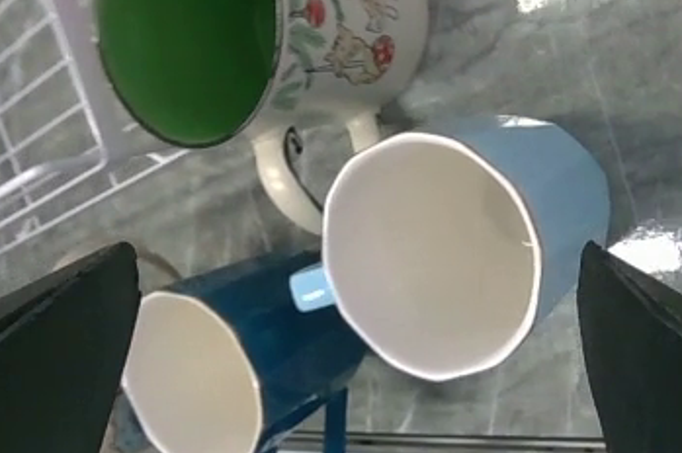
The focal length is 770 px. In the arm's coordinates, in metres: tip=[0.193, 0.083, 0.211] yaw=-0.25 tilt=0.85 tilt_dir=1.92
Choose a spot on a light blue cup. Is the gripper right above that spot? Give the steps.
Light blue cup: pixel (454, 250)
Where the gripper would land: (643, 126)
Error right in the picture ≈ -0.053 m
Error up in the picture ≈ -0.044 m
Picture right, in the arm's axes = (cos(yaw), sin(yaw)) = (cos(-0.25), sin(-0.25)) = (0.969, -0.247)
Picture up, in the arm's axes = (-sin(yaw), cos(yaw)) = (0.247, 0.969)
Move = error right * picture right + error up * picture up = -0.053 * (0.969, -0.247) + (-0.044) * (0.247, 0.969) = (-0.062, -0.030) m
Target = tip + move = (0.193, 0.083) + (-0.062, -0.030) = (0.131, 0.053) m
Distance to move = sqrt((-0.062)^2 + (-0.030)^2) = 0.069 m
Lined up (within 0.02 m)? 0.069 >= 0.02, so no
